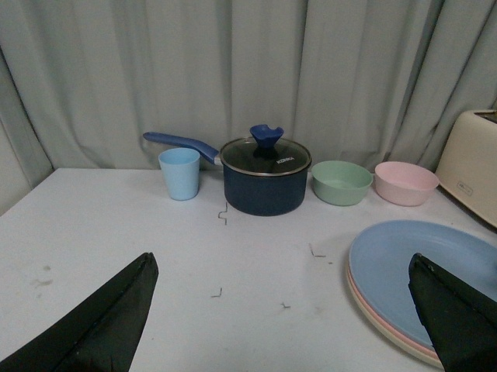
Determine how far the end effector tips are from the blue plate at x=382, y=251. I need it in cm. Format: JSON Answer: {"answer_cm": 41.5}
